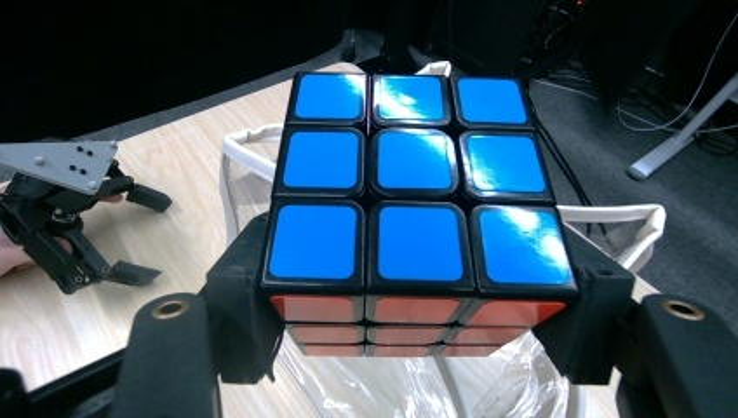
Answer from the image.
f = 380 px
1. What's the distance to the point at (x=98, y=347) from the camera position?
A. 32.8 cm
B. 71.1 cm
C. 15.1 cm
A
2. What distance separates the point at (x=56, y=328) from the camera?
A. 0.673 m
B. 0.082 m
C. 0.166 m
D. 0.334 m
D
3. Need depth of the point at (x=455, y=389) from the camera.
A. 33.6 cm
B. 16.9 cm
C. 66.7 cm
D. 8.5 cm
A
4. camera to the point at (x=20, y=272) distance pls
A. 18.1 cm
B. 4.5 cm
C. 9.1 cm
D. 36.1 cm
D
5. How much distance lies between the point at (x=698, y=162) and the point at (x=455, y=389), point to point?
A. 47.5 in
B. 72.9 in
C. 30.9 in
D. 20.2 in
B
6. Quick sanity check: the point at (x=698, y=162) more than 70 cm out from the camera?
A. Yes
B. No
A
